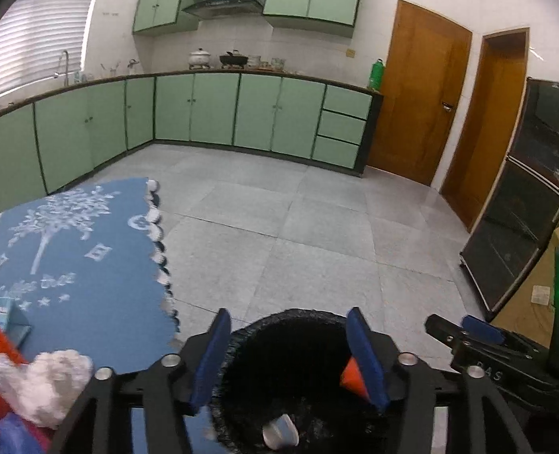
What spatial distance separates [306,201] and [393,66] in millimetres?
1757

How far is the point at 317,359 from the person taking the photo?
0.454 metres

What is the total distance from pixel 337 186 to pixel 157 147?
1746 millimetres

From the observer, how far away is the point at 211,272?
0.895 meters

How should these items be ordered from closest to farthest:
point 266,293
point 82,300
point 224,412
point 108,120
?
point 82,300, point 224,412, point 266,293, point 108,120

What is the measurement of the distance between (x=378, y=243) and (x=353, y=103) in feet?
3.885

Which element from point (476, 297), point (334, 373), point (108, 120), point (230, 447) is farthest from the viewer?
point (108, 120)

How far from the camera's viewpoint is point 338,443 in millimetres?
372

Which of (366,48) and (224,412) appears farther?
(366,48)

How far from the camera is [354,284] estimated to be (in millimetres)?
937

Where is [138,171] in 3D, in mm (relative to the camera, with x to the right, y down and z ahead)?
(-1069, -443, 1611)

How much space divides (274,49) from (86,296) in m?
2.621

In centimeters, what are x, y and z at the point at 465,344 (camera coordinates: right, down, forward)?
(12.1, 7.4, 11.1)

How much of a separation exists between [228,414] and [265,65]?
7.614 feet

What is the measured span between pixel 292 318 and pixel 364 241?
0.903m

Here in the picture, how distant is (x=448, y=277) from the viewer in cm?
105.2

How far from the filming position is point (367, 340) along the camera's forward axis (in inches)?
3.34

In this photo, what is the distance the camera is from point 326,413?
0.431 m

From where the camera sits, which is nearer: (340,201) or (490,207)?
(490,207)

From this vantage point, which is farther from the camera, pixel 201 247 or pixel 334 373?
pixel 201 247

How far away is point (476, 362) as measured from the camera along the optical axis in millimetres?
97

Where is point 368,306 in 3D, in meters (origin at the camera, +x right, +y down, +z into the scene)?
(0.335, 0.296, 0.844)

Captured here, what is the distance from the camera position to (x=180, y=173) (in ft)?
5.367
